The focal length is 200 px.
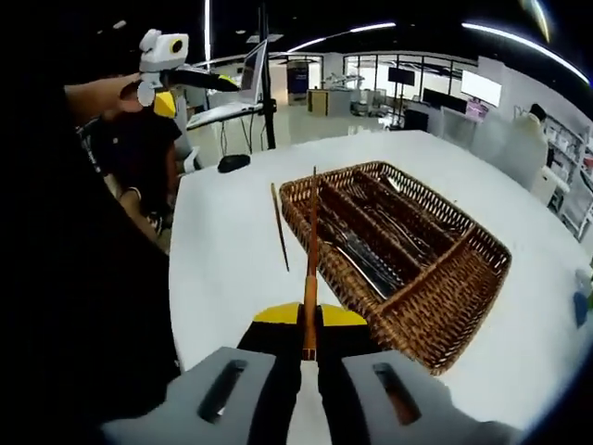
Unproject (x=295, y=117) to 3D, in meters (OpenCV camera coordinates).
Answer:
(-0.335, -2.683, 4.808)

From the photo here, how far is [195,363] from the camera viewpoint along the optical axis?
147 mm

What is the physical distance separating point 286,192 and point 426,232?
0.815ft

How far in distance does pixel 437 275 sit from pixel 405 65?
21.115ft

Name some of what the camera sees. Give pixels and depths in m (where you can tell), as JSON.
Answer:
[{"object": "held chopstick", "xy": [311, 249]}, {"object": "wicker basket", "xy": [445, 305], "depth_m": 0.191}]

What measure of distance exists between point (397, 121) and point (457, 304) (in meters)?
5.163

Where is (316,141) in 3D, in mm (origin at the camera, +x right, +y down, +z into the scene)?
(32, -274, 676)

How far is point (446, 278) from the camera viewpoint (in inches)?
8.70

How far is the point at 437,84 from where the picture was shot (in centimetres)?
352.3

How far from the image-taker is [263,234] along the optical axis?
1.030 feet

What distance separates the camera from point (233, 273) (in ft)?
0.824

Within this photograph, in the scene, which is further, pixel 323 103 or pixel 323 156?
pixel 323 103

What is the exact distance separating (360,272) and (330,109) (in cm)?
515.6

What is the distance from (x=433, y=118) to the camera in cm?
322.5

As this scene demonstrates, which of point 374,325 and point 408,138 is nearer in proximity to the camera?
point 374,325

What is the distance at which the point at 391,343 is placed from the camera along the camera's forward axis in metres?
0.141

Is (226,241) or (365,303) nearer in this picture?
(365,303)

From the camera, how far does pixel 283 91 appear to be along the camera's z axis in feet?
18.204
